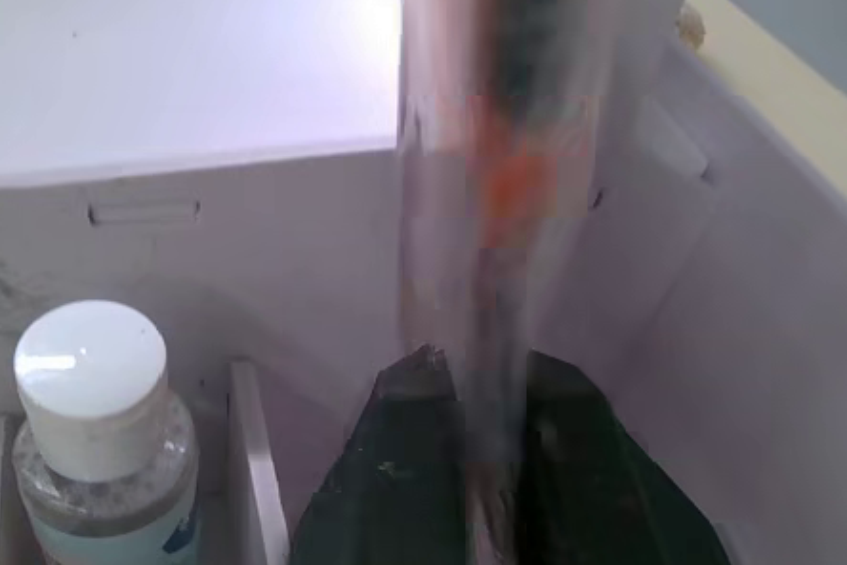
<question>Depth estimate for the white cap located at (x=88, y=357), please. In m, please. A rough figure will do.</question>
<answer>That's 0.12 m.</answer>
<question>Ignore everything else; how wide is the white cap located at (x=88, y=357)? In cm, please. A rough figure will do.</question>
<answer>2 cm</answer>
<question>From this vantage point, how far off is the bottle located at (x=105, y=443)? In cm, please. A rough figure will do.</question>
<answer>It's about 12 cm away.</answer>
